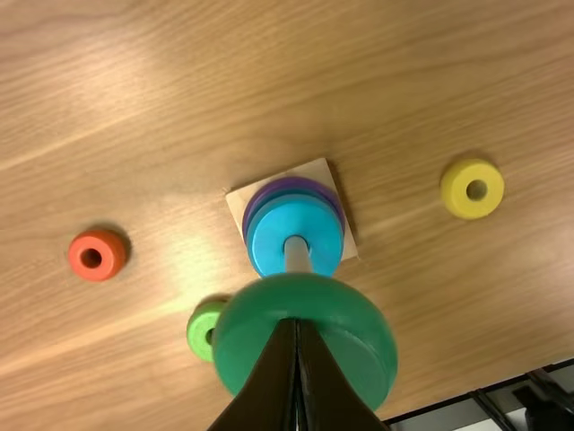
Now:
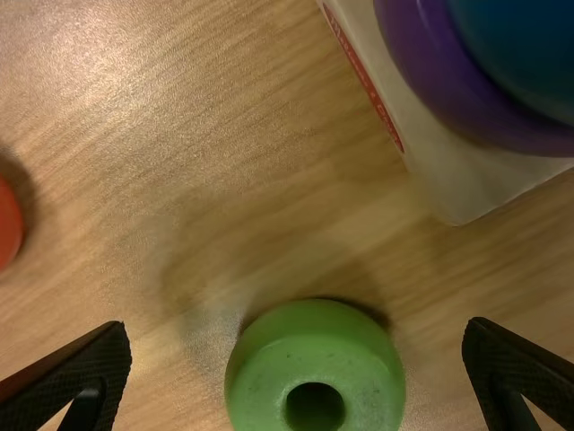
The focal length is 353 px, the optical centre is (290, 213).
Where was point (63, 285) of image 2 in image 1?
[133, 281]
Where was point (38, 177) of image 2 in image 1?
[134, 243]
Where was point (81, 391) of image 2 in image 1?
on the gripper
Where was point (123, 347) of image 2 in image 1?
on the gripper
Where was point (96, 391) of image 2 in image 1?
on the gripper
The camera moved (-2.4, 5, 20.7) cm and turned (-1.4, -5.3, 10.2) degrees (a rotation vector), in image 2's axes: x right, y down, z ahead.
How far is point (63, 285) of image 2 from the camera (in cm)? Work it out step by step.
In image 1: (133, 281)
Lens distortion: small
Corrected for the turn = (133, 281) rotated by (1.4, 5.3, -10.2) degrees = (184, 293)
Shift in x = 184 - 63 = 121 px
Pixels from centre = 184 - 290 = -106 px
Depth = (focal length * move right - pixels from centre * move ahead) / shift = (353 * (-2.4) - (-106) * 20.7) / 121 = (-847.2 - (-2194.2)) / 121 = 1347 / 121 = 11.1 cm
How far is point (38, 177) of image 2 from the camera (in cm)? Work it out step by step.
In image 1: (134, 243)
Lens distortion: small
Corrected for the turn = (134, 243) rotated by (1.4, 5.3, -10.2) degrees = (178, 257)
Shift in x = 178 - 38 = 140 px
Pixels from centre = 178 - 290 = -112 px
Depth = (focal length * move right - pixels from centre * move ahead) / shift = (353 * (-2.4) - (-112) * 20.7) / 140 = (-847.2 - (-2318.4)) / 140 = 1471.2 / 140 = 10.5 cm
